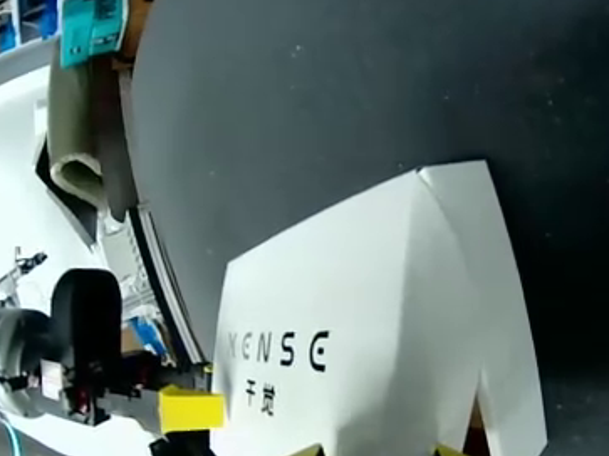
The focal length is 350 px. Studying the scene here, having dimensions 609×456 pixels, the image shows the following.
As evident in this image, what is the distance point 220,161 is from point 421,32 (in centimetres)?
24.1

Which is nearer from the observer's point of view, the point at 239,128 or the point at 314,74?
the point at 314,74

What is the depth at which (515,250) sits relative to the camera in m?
0.12

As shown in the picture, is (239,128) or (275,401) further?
(239,128)

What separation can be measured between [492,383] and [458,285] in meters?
0.04

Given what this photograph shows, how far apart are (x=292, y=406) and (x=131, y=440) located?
3.18 m

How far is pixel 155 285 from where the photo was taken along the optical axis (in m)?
1.27

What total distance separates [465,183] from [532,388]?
0.09 m

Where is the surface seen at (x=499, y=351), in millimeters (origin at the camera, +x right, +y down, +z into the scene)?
(72, 44, 110)

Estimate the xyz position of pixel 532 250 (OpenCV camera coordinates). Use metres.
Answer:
(0.088, 0.005, 0.117)

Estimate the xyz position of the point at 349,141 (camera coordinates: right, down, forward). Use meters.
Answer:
(0.023, -0.048, 0.190)

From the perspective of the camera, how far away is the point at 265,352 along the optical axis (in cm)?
18.3

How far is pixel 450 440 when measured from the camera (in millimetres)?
98

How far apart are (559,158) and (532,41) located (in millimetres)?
47

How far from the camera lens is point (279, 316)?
17.1 centimetres

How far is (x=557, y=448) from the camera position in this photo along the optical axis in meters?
0.11

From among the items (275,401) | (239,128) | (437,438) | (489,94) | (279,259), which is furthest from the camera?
(239,128)

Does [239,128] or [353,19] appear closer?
[353,19]

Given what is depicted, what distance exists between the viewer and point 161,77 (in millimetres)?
464

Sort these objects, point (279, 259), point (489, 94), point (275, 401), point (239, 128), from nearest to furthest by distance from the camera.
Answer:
point (489, 94), point (275, 401), point (279, 259), point (239, 128)

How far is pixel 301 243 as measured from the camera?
16.4 cm

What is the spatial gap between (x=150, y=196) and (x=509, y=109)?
0.70 metres

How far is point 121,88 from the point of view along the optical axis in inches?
71.27
